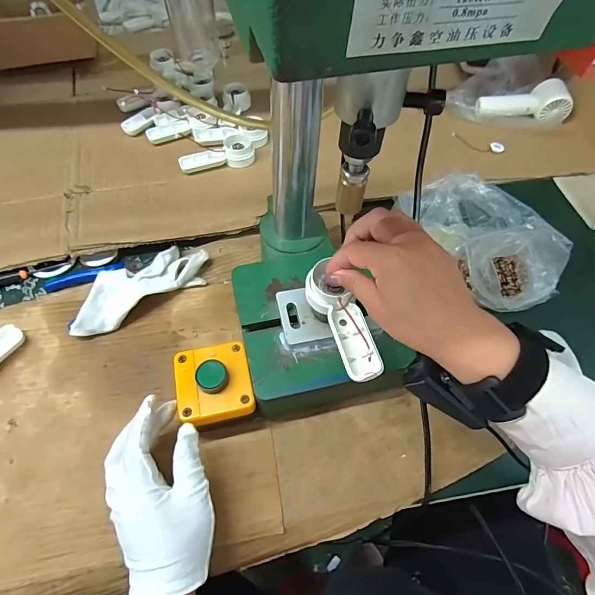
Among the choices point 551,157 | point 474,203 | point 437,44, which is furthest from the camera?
point 551,157

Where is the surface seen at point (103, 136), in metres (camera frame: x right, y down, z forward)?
(-0.313, -0.260, 0.612)

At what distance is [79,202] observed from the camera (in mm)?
521

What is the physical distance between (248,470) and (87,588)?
6.48 inches

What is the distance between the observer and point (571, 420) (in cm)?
24.2

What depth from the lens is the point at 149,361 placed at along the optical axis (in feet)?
1.356

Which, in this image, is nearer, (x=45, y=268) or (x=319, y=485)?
(x=319, y=485)

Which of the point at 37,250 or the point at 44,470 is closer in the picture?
the point at 44,470

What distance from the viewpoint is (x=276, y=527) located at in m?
0.341

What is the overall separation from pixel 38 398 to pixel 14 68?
2.157 feet

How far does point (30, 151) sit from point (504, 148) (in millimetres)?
752

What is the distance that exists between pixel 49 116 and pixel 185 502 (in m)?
0.671

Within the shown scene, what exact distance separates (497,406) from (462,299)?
0.243 ft

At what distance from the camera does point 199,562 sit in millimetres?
292

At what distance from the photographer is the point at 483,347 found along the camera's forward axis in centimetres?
24.9

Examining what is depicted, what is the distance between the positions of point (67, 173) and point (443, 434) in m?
0.605

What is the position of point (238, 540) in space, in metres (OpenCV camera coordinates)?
(-0.052, 0.215, 0.336)

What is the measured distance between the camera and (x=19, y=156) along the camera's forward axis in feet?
1.892

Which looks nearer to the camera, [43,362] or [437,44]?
[437,44]

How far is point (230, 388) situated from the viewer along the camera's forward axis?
34.8 centimetres

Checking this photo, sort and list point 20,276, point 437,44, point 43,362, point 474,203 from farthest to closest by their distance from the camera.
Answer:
point 474,203 > point 20,276 > point 43,362 > point 437,44

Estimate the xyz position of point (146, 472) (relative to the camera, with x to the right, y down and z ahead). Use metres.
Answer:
(-0.116, 0.134, 0.290)

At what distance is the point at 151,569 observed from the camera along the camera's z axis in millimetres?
281
